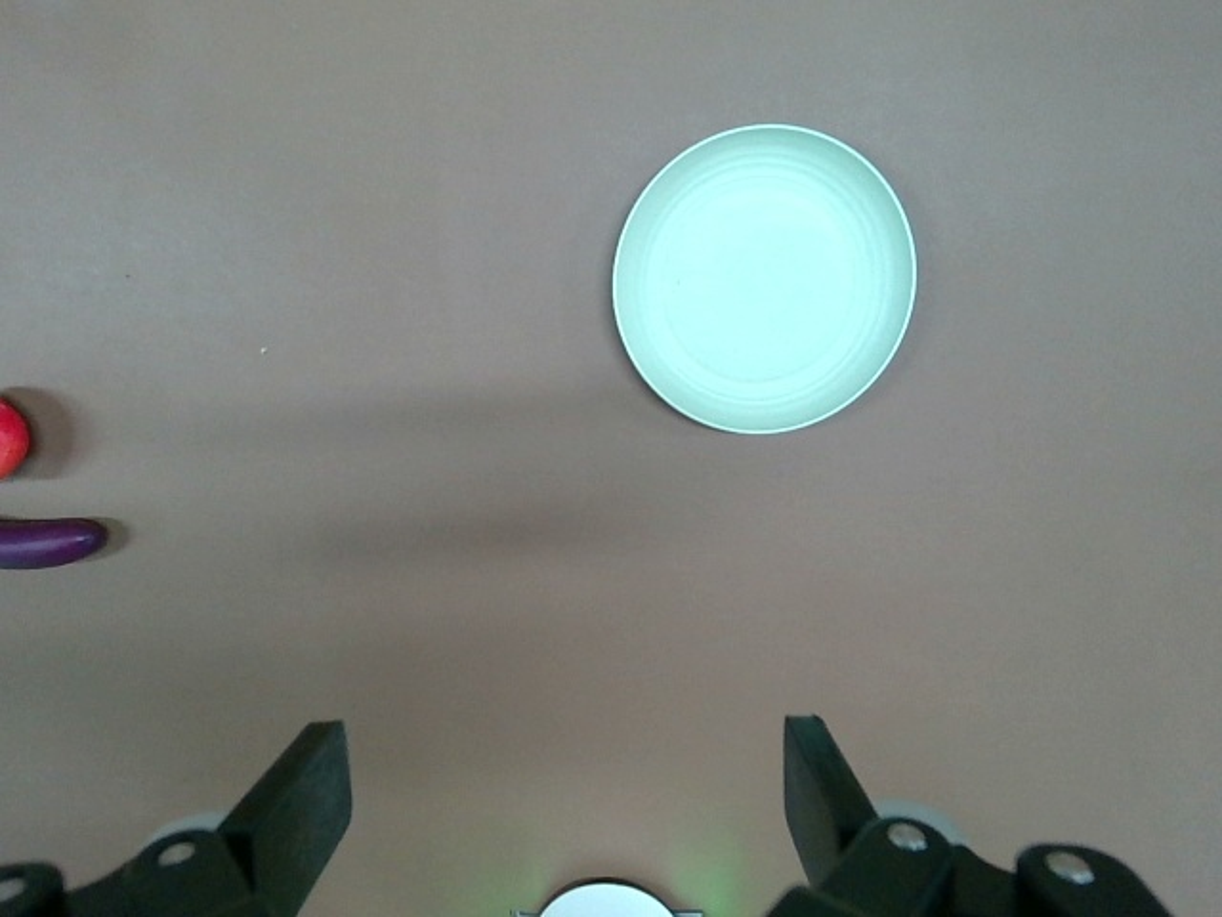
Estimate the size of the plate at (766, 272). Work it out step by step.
Actual size ≈ 22.6 cm
Edges: (764, 125), (764, 432)
Size in pixels = 432 − 125 = 307 px
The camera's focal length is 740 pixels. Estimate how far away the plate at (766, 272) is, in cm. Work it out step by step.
Depth = focal length × actual size / size in pixels = 740 × 22.6 / 307 = 54.5 cm
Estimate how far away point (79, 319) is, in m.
0.598
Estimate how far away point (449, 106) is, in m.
0.550
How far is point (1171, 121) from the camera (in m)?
0.531
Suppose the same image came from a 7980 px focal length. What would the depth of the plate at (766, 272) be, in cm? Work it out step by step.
Depth = focal length × actual size / size in pixels = 7980 × 22.6 / 307 = 587.5 cm
